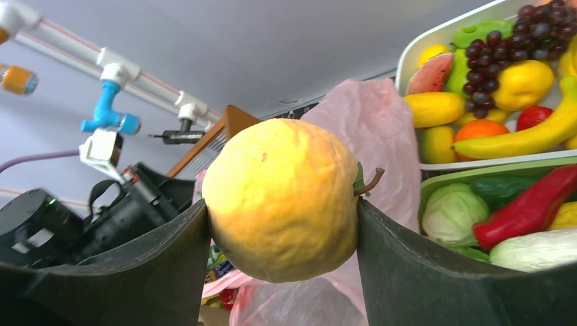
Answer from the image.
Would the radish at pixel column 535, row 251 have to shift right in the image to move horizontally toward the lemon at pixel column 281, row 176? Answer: No.
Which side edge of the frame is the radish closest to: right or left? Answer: Right.
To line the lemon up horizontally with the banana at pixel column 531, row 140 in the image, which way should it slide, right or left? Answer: Right.
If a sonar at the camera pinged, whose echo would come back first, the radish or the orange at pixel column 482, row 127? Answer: The radish.
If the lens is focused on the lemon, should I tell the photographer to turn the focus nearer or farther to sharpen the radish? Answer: Farther.
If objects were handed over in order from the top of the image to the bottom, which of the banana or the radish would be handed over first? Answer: The banana.
